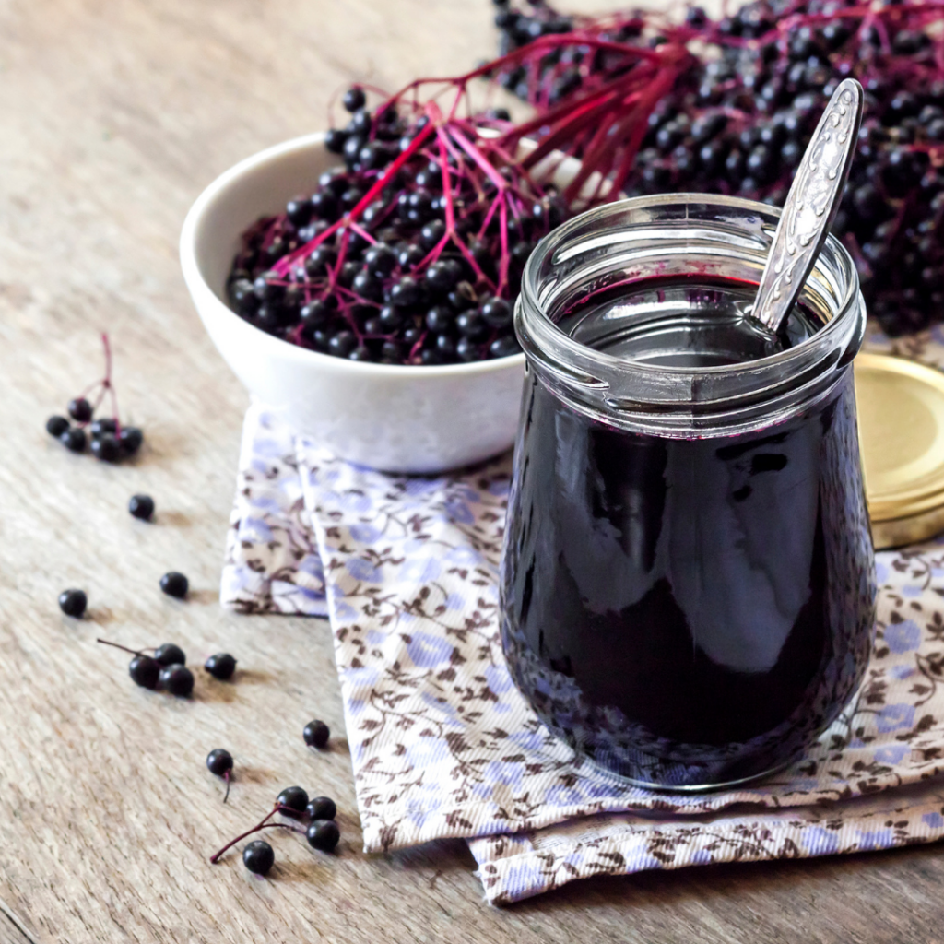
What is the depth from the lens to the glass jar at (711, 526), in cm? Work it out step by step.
Edges: (688, 193), (688, 789)
Real size across the view ≈ 12.3 cm
Size in the image = 789 − 193 = 596 px
Focal length ≈ 2510 px
Distance = focal length × real size / size in the image = 2510 × 12.3 / 596 = 51.8 cm
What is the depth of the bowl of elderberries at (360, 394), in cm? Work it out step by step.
Edges: (215, 179), (475, 462)
Real size across the view ≈ 9.5 cm
Size in the image = √((475 − 215)² + (462 − 179)²) = 384 px
Distance = focal length × real size / size in the image = 2510 × 9.5 / 384 = 62.1 cm
